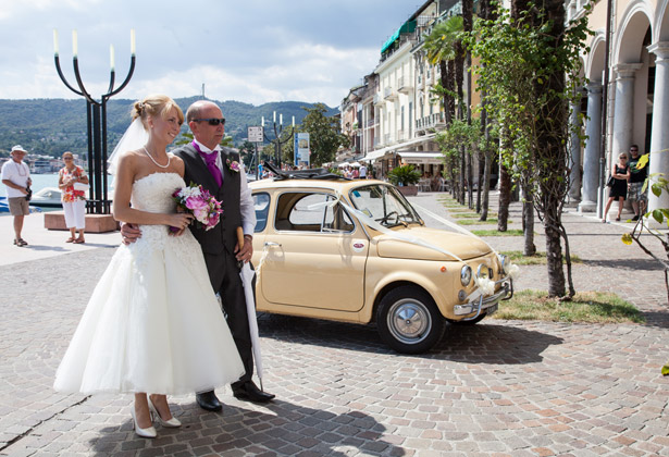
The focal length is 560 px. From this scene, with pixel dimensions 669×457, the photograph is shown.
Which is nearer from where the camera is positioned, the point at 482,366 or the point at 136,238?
the point at 136,238

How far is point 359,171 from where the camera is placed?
37.8m

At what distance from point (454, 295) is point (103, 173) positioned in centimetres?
1411

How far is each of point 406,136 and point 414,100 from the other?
15.3ft

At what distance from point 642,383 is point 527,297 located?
3.05m

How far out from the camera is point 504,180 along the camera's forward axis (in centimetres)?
1433

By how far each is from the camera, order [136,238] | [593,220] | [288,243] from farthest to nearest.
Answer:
[593,220] → [288,243] → [136,238]

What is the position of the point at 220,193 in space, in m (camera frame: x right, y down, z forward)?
(-0.81, -0.25, 3.98)

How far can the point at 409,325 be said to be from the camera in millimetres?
5285

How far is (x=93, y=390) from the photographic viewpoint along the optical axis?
128 inches

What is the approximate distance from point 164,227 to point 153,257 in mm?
209

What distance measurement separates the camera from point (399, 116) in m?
66.2

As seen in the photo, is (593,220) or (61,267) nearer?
(61,267)

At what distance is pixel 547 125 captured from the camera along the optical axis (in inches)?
289

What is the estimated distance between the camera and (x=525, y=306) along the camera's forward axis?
7062mm

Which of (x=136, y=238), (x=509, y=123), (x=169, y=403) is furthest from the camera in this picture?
(x=509, y=123)

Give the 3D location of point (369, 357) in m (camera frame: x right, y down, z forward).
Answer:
(0.33, 1.22, 5.29)

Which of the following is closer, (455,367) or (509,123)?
(455,367)

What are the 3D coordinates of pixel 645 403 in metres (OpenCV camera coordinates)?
(2.31, 1.29, 4.14)

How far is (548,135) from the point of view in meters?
7.35

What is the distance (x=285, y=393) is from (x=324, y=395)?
1.04ft

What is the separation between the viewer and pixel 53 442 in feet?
11.8

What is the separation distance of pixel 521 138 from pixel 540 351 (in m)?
3.24
